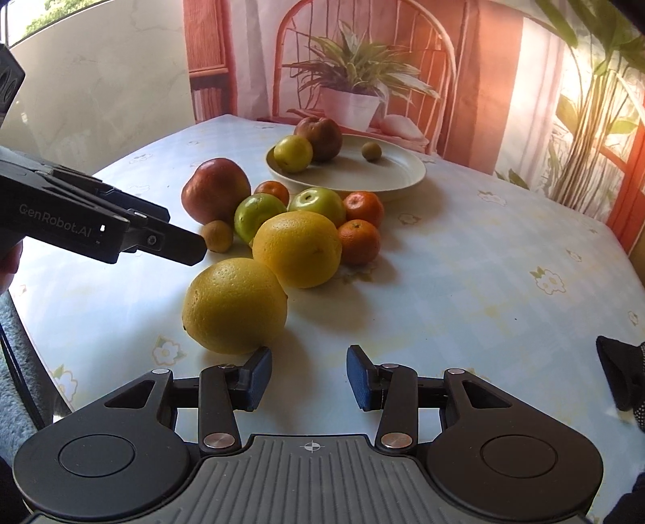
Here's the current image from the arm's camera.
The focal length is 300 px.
(1) In a left-right mirrored copy of the photo, which side of the small brownish-yellow fruit at pixel (218, 233) is the orange fruit at pixel (359, 237) on, left or right?
Solution: left
(2) If someone named the wrong side of the orange fruit at pixel (359, 237) for the small brownish-yellow fruit at pixel (218, 233) from the camera's view, which side would the error say: left or right?
Solution: right
(3) With focus locked on the yellow-green round fruit at pixel (234, 312), does the small brownish-yellow fruit at pixel (218, 233) sit in front of the focus or behind the focus?
Solution: behind the focus
